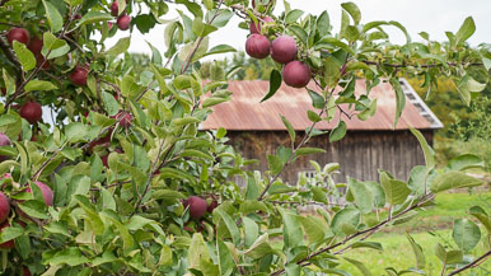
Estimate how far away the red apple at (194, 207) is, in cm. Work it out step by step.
Edges: (196, 195), (196, 220)
Real span: about 9.6 cm
Apparent span = 220 - 195 = 25 px
Focal length: about 550 px
Depth = focal length * real span / apparent span = 550 * 9.6 / 25 = 211.2 cm
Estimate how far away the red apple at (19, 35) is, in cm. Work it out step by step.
Edges: (6, 36), (30, 36)
Real span: about 8.6 cm
Apparent span = 30 - 6 = 24 px
Depth = focal length * real span / apparent span = 550 * 8.6 / 24 = 197.1 cm
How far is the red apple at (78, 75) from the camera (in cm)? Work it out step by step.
Edges: (79, 65), (79, 86)
Real span: about 8.1 cm
Apparent span = 86 - 65 = 21 px
Depth = focal length * real span / apparent span = 550 * 8.1 / 21 = 212.1 cm
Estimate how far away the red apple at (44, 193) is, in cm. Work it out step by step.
Edges: (28, 187), (53, 204)
Real span: about 6.9 cm
Apparent span = sqrt((53 - 28)^2 + (204 - 187)^2) = 30 px
Depth = focal length * real span / apparent span = 550 * 6.9 / 30 = 126.5 cm
